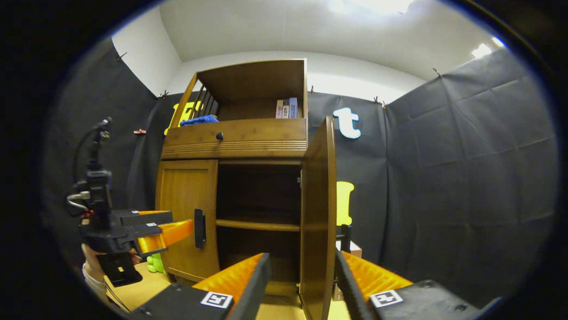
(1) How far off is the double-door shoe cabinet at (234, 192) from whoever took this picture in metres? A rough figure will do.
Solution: The double-door shoe cabinet at (234, 192) sits about 0.85 metres away.
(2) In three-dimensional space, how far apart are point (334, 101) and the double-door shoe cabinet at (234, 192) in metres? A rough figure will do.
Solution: ~1.02 metres
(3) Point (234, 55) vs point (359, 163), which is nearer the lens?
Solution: It's point (359, 163).
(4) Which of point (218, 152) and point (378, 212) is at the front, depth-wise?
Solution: The nearer one is point (218, 152).
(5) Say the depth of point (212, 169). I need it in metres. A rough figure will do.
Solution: 0.54 metres, roughly.
